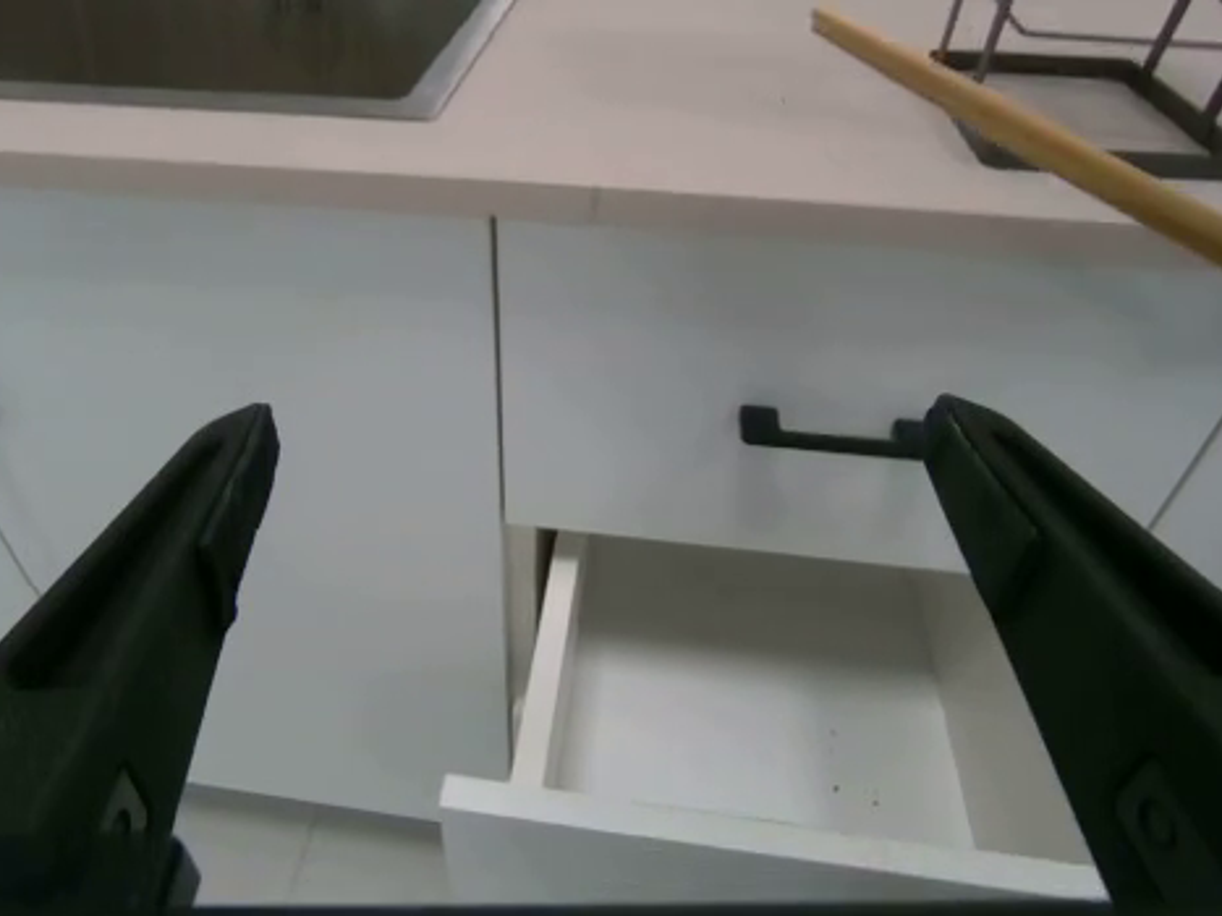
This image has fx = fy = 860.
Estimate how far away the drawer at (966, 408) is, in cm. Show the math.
Actual span ~ 37.1 cm
Edge pixels: (503, 384), (1217, 422)
Span in pixels = sqrt((1217 - 503)**2 + (422 - 384)**2) = 715 px
Depth = focal length * actual span / span in pixels = 860 * 37.1 / 715 = 44.6 cm
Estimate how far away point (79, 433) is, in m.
0.545
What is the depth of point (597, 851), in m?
0.425
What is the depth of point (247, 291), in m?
0.457
